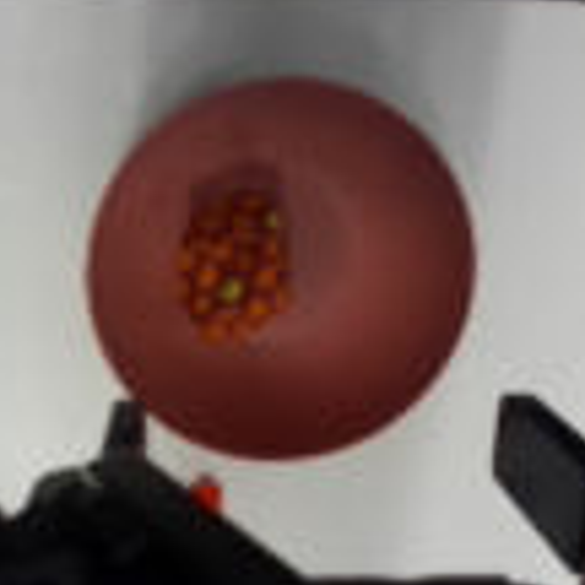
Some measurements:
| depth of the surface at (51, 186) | 13 inches. |
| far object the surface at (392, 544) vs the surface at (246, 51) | The surface at (392, 544). |
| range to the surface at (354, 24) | 13 inches. |
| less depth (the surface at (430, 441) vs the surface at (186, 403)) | The surface at (186, 403). |
